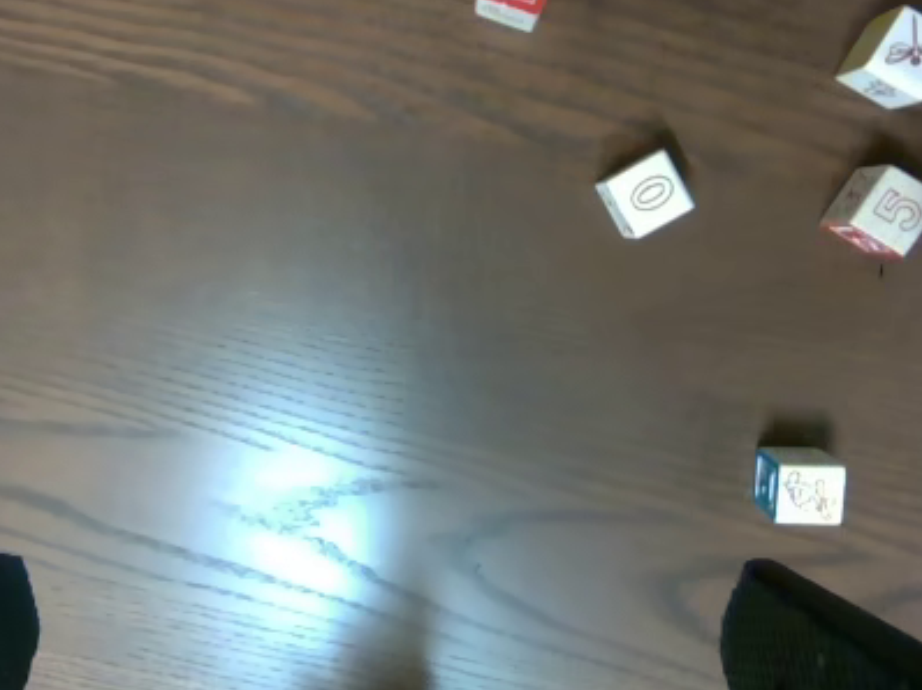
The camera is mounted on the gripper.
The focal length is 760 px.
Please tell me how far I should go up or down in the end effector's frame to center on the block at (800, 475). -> It's 145 mm down in the gripper's frame.
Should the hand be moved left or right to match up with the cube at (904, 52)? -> I'd say right.
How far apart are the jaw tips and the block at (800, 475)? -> I'd put it at 331 mm.
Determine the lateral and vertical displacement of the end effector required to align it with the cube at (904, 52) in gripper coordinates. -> Move the gripper 231 mm right and 38 mm up.
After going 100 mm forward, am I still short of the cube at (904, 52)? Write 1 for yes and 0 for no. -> 1
